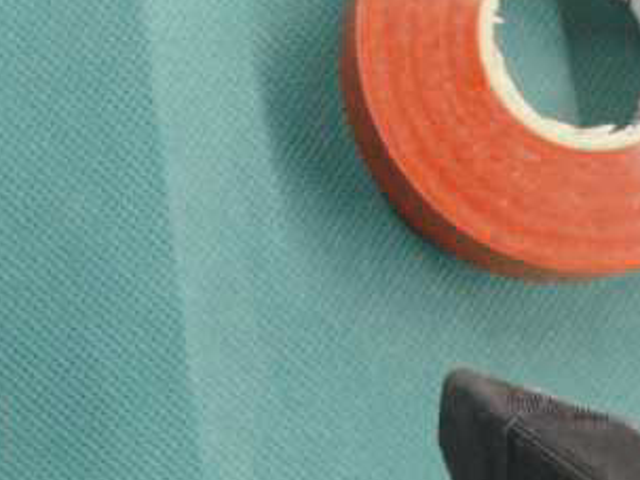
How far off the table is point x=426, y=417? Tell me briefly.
It's 0.0 cm up.
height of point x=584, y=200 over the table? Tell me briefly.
Its height is 2.0 cm.
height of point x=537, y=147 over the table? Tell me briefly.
Its height is 2.0 cm.
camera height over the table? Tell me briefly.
It's 22.2 cm up.
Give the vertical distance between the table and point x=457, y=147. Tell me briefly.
Its height is 2.0 cm.
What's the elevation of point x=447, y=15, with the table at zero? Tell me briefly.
Its height is 2.0 cm.
